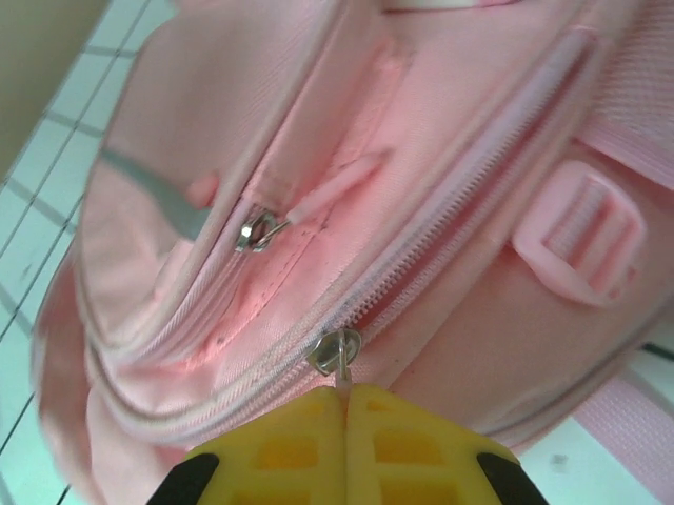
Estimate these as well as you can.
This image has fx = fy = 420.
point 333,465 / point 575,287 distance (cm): 10
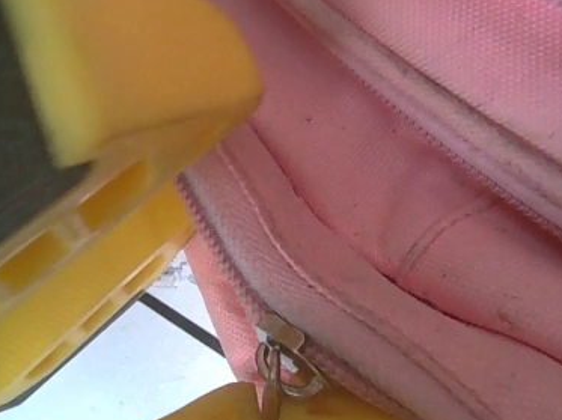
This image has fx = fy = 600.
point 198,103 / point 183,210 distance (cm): 5
